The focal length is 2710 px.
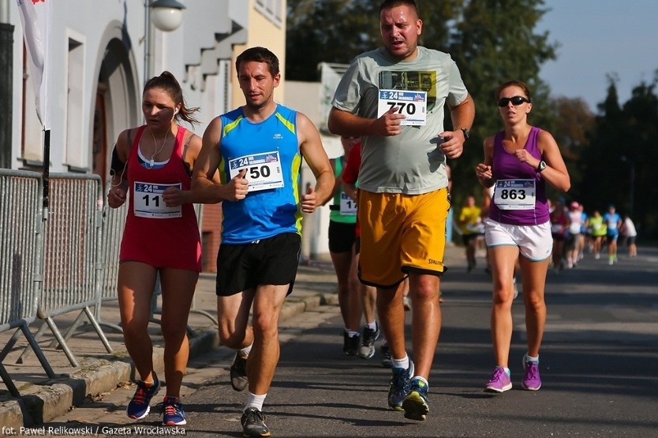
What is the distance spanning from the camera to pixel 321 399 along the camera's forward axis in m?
16.7

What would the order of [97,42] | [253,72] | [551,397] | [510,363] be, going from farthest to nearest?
[97,42] > [510,363] > [551,397] > [253,72]

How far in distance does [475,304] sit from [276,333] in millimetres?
24213

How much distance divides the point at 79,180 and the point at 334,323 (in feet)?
35.7

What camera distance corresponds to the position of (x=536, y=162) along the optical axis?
17.6 m

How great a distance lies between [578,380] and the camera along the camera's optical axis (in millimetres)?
19015

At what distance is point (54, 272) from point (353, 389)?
6.94 ft

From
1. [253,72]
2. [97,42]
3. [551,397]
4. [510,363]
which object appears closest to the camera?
[253,72]

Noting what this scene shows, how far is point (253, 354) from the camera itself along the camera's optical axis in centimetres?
1388

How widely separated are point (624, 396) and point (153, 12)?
49.5 ft

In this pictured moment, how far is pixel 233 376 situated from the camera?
1603 centimetres

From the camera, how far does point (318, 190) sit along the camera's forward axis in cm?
1409

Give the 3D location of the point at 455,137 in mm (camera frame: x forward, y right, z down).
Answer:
(14874, 695, -448)

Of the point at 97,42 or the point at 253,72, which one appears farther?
the point at 97,42

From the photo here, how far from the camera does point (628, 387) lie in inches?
717

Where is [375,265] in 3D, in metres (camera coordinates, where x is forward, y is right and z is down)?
(15.43, 0.26, 0.26)

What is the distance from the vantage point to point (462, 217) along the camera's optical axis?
5590 cm

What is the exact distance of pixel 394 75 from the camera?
15.2 m

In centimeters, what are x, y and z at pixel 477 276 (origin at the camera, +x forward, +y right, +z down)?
(5709, 313, 122)

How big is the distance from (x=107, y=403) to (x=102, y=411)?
2.23ft

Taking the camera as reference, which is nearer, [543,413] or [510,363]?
[543,413]

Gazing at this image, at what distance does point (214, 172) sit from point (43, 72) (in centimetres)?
322

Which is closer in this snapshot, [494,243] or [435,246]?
[435,246]
